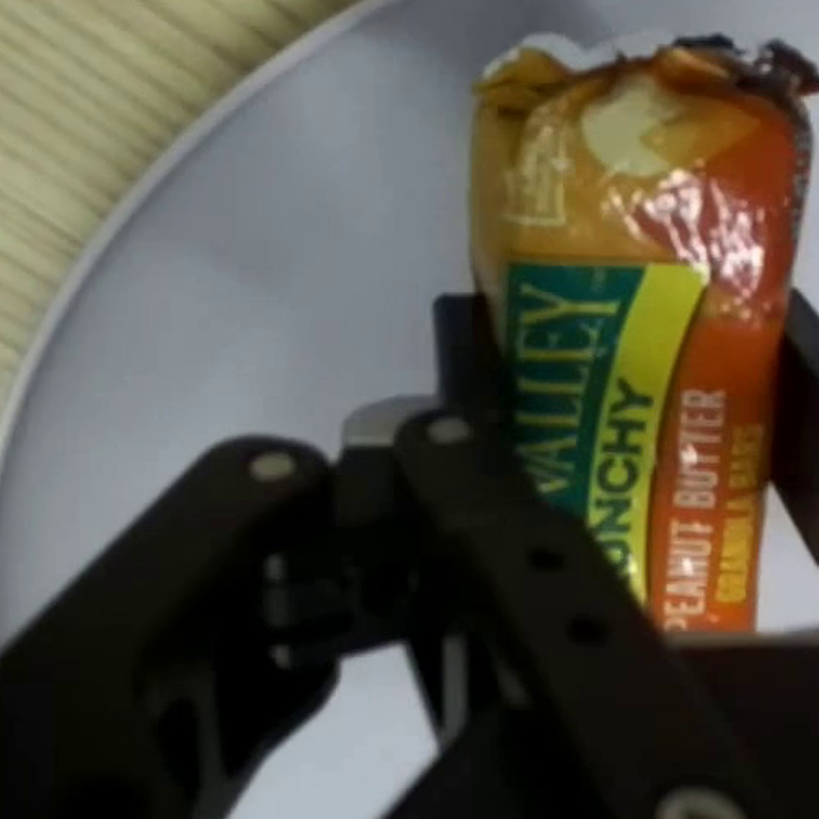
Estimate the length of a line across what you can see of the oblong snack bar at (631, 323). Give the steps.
Actual span ≈ 3.5 cm
Endpoints: (490, 305), (776, 343)
Span in pixels = √((776 − 490)² + (343 − 305)²) = 289 px
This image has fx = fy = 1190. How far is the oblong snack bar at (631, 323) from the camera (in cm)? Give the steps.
Distance from the camera = focal length × actual span ÷ span in pixels = 1190 × 3.5 ÷ 289 = 14.4 cm
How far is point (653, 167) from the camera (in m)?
0.141
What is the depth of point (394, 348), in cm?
21.4
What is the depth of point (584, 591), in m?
0.091
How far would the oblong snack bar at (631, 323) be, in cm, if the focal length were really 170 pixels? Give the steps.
Distance from the camera = focal length × actual span ÷ span in pixels = 170 × 3.5 ÷ 289 = 2.1 cm
